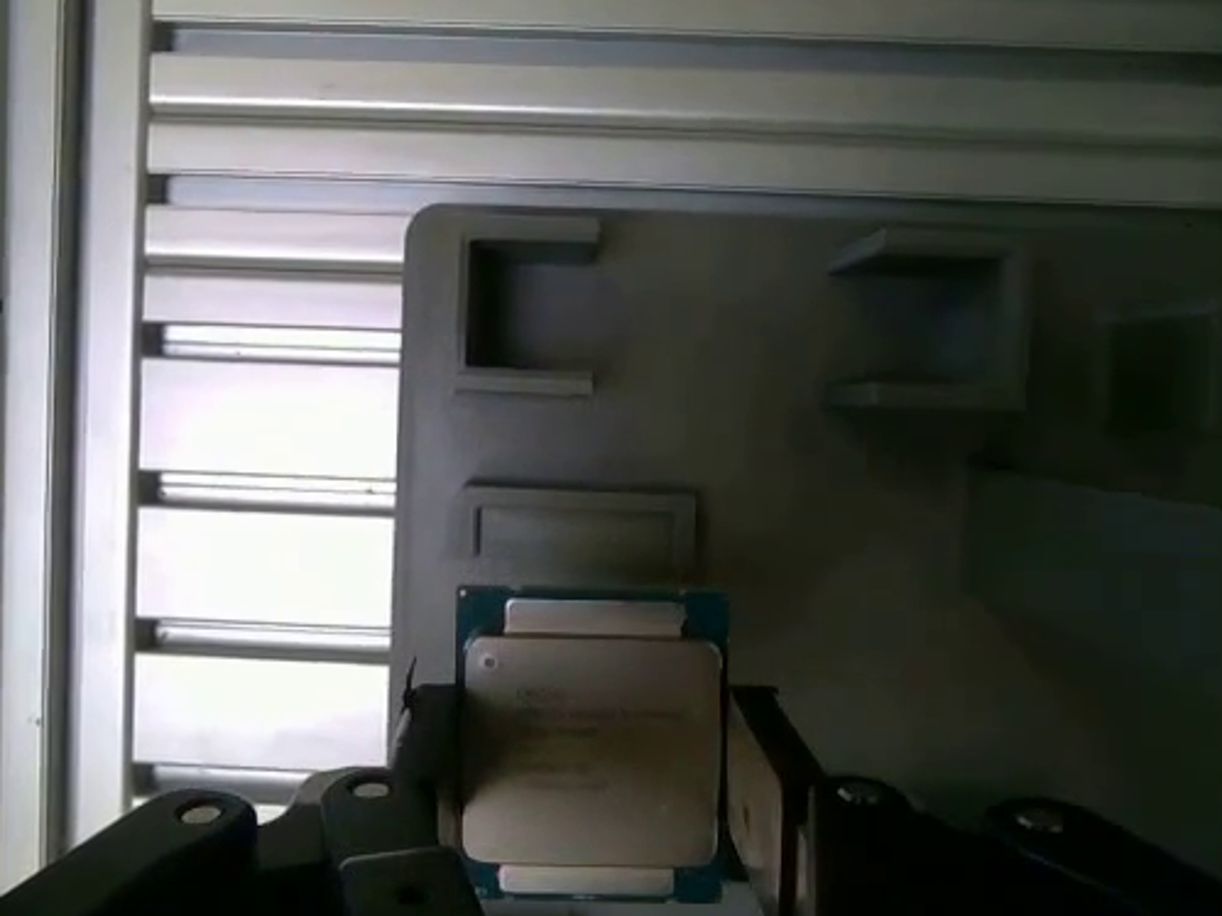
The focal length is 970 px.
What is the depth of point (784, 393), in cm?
24.5
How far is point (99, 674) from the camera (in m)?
0.259
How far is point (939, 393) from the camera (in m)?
0.206
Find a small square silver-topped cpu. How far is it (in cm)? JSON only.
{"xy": [593, 733], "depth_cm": 15.6}
